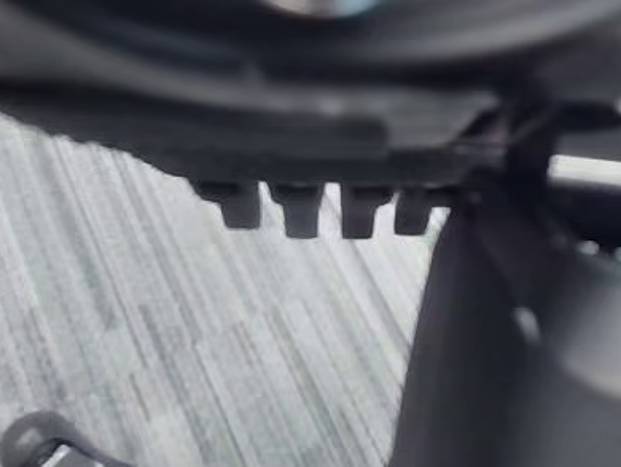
Looking at this photo, would you say pixel column 352, row 368 is nearer to the camera than pixel column 500, row 32? Write 1 for yes and 0 for no. -> 0
Tell me which of pixel column 230, row 278 and pixel column 355, row 18 is more distant from the lens. -> Pixel column 230, row 278.
Compared with pixel column 443, row 330, is pixel column 134, row 332 closer to the camera? Write 1 for yes and 0 for no. -> 0
Tell me how far into the scene pixel column 496, row 426 sits, measured from the camera. (Unit: millimeters) Roughly is fine. -> About 49 millimeters.
Estimate, in the real 3D scene, the distance from pixel column 352, row 368 to pixel column 230, row 278. (Unit: millimeters) Roughly is fine. -> About 174 millimeters.
